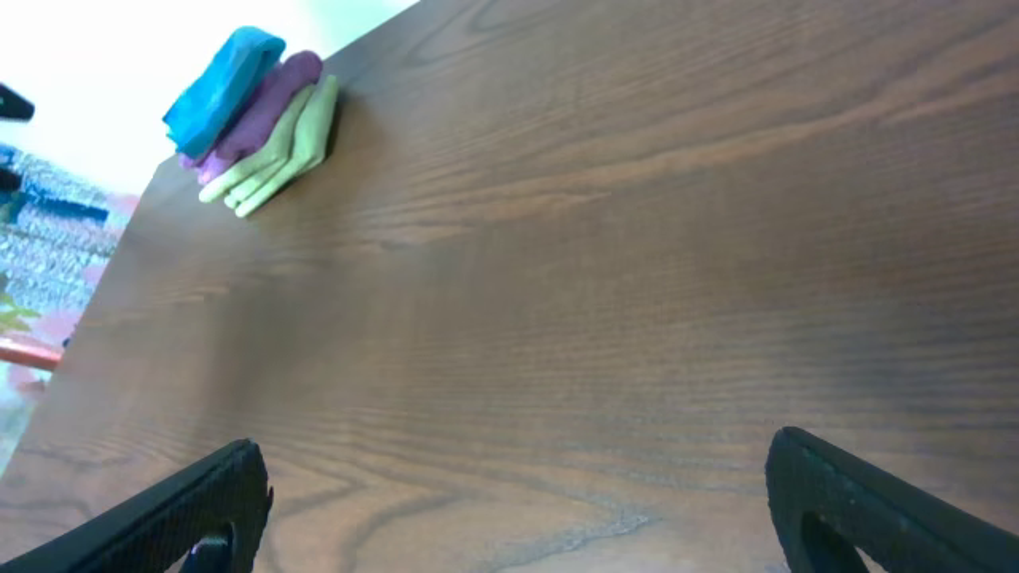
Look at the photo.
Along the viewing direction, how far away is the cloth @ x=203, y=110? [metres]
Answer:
0.533 m
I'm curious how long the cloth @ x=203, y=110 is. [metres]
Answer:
0.153 m
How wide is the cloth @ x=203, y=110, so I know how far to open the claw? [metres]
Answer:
0.050 m
